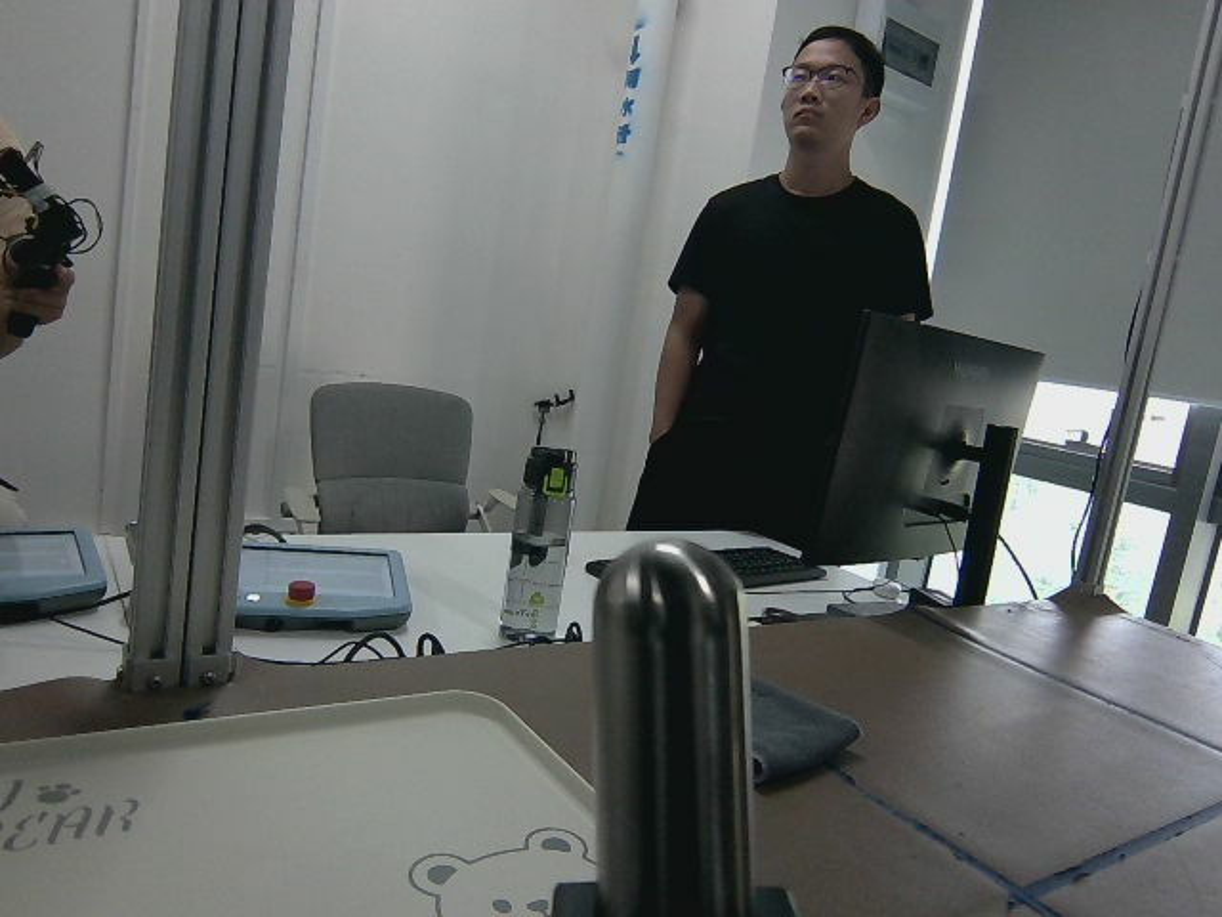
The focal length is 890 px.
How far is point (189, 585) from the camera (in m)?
0.591
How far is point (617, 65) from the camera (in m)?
2.784
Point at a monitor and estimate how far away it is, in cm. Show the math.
Location: (913, 472)
Endpoints: (884, 560), (947, 332)
Span in pixels = √((947 - 884)² + (560 - 332)²) = 237 px
Physical span ≈ 31.6 cm
Distance = focal length · physical span / span in pixels = 890 · 31.6 / 237 = 118.7 cm
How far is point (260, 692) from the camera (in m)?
0.612
